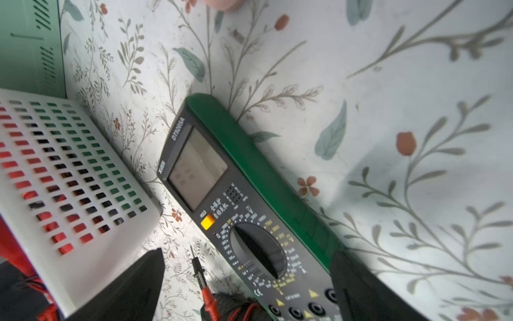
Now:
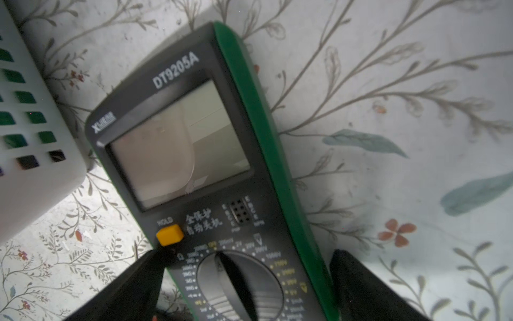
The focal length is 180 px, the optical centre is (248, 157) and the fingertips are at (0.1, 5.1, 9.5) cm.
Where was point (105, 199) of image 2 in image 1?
[173, 227]
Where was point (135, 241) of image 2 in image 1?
[194, 248]
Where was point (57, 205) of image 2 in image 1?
[157, 238]
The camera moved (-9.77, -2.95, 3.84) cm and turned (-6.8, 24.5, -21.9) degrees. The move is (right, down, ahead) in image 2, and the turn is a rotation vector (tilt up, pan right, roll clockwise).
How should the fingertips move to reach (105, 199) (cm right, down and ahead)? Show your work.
Same point in image 1: (173, 227)
Lens distortion: small
With the camera's turn undone = (173, 227) rotated by (6.8, -24.5, 21.9) degrees = (33, 164)
Disparity in x = 33 - 105 = -72 px
Pixels from centre = 33 - 248 = -215 px
Depth = (focal length × move right - pixels from centre × move ahead) / disparity = (180 × (-9.77) - (-215) × 3.84) / (-72) = (-1758.6 - (-825.6)) / (-72) = -933 / (-72) = 13.0 cm
Right of the camera ≈ -10.4 cm
Down from the camera ≈ 2.8 cm
From the fingertips = (right, down, depth) - fingertips = (-10.4, 2.8, 13.0) - (0.1, 5.1, 9.5) = (-10.5, -2.3, 3.5) cm
Between the fingers? no
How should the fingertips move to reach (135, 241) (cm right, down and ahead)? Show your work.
Same point in image 1: (194, 248)
Lens distortion: small
With the camera's turn undone = (194, 248) rotated by (6.8, -24.5, 21.9) degrees = (60, 196)
Disparity in x = 60 - 135 = -75 px
Pixels from centre = 60 - 248 = -188 px
Depth = (focal length × move right - pixels from centre × move ahead) / disparity = (180 × (-9.77) - (-188) × 3.84) / (-75) = (-1758.6 - (-721.92)) / (-75) = -1036.68 / (-75) = 13.8 cm
Right of the camera ≈ -8.6 cm
Down from the camera ≈ 6.1 cm
From the fingertips = (right, down, depth) - fingertips = (-8.6, 6.1, 13.8) - (0.1, 5.1, 9.5) = (-8.7, 1.0, 4.3) cm
Between the fingers? no
